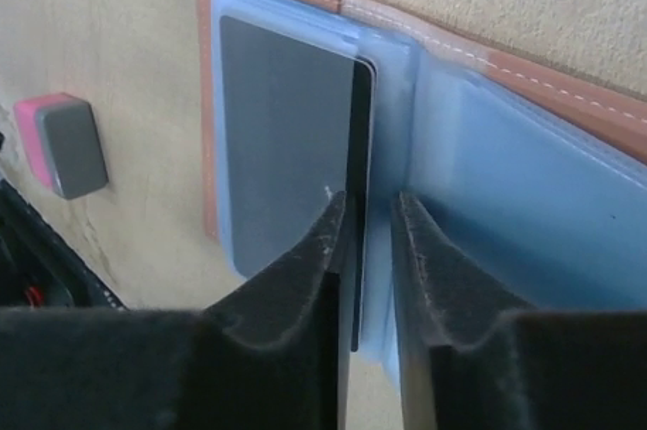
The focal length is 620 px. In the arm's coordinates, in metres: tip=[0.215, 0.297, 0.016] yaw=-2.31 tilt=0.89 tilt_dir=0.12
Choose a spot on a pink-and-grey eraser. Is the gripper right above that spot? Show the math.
Pink-and-grey eraser: at (54, 118)
Going straight down, the gripper lands at: (386, 195)
Error right in the image ≈ -0.187 m
Error up in the image ≈ -0.020 m (as if seen from straight overhead; perspective puts the point's pixel above the landing spot)
Image right, in the arm's axes = (cos(yaw), sin(yaw)) = (cos(-2.31), sin(-2.31)) = (-0.674, -0.739)
Image up, in the arm's axes = (-sin(yaw), cos(yaw)) = (0.739, -0.674)
Move = error right · image right + error up · image up = -0.187 · (-0.674, -0.739) + (-0.020) · (0.739, -0.674) = (0.111, 0.152) m
Target = tip + move = (0.215, 0.297) + (0.111, 0.152) = (0.326, 0.449) m
Length of the move = √(0.111² + 0.152²) = 0.188 m
Lined up (within 0.02 m)? 0.188 ≥ 0.02, so no
